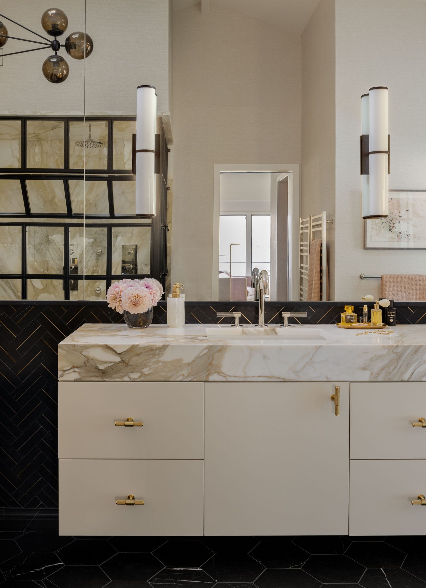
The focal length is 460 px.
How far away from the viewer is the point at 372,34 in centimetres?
208

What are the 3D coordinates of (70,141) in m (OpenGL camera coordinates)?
(-0.66, 0.70, -2.11)

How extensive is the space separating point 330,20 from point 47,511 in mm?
2615

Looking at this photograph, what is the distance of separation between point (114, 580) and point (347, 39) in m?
2.46

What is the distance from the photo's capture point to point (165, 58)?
2.07 metres

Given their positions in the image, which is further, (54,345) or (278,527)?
(54,345)

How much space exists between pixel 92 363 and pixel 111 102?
123 cm

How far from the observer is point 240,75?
2.07 metres

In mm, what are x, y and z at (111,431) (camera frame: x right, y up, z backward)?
(-369, -497, -1650)

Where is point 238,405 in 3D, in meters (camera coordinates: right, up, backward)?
(0.09, -0.40, -1.65)

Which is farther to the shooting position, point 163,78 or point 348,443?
point 163,78

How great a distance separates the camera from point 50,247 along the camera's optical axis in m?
2.12

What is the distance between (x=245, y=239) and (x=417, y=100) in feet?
3.34

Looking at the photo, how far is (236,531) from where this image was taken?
1.67 metres

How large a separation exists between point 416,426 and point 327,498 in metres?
0.42

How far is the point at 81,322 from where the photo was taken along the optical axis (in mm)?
2135

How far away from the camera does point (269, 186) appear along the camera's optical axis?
2.09 m

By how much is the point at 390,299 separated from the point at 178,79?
1411 mm

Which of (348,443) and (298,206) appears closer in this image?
(348,443)

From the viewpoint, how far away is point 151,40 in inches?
81.3

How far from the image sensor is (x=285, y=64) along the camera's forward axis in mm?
2062
